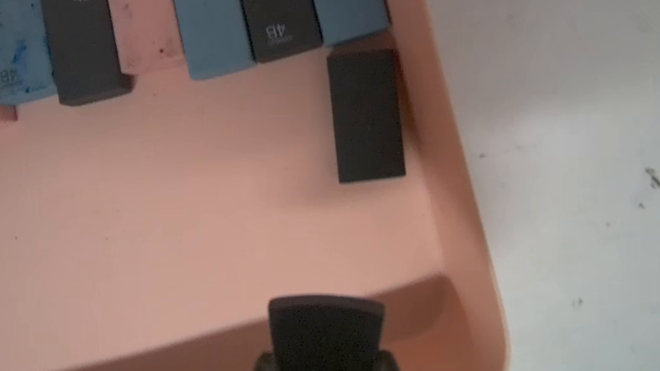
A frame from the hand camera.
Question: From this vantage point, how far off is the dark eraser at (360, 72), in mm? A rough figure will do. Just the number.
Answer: 158

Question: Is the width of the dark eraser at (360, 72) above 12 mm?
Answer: Yes.

